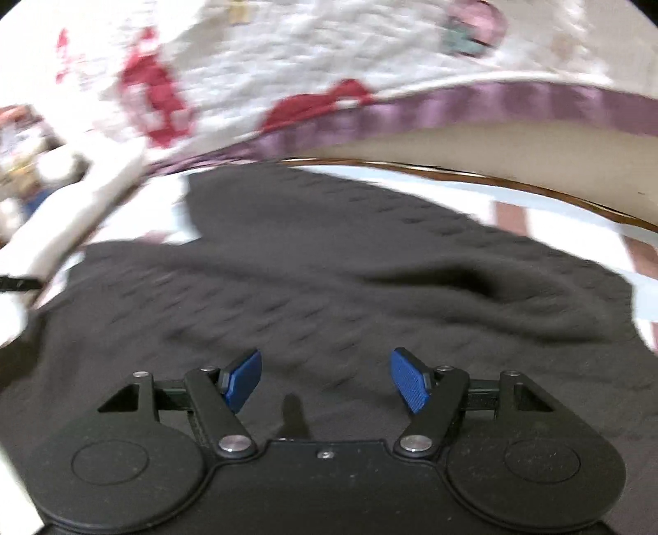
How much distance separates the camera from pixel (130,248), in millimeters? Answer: 344 millimeters
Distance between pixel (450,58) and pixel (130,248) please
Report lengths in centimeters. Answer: 44.5 centimeters
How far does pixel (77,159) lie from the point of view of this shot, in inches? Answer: 23.1 inches
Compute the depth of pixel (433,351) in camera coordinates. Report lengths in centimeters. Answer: 17.8 centimeters
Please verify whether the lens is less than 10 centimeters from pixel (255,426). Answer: no
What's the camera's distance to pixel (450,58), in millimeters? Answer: 236 millimeters
